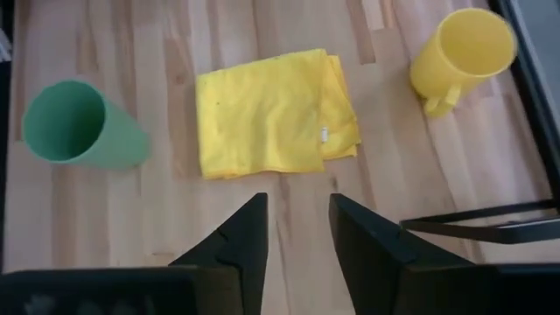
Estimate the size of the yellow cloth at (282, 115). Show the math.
Actual span ≈ 21.0 cm
Edges: (199, 129), (350, 104)
Span in the image = √((350 − 199)² + (129 − 104)²) = 153 px
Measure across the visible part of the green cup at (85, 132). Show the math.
Actual span ≈ 8.3 cm
Edges: (82, 164), (91, 85)
Span in the image = √((91 − 82)² + (164 − 85)²) = 80 px
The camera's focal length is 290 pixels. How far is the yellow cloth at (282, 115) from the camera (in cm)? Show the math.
Distance from the camera = focal length × actual span / span in the image = 290 × 21.0 / 153 = 39.8 cm
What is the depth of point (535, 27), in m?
0.409
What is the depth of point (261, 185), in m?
0.385
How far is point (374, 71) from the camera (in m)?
0.413
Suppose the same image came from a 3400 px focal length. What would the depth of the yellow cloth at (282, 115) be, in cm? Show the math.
Distance from the camera = focal length × actual span / span in the image = 3400 × 21.0 / 153 = 466.7 cm
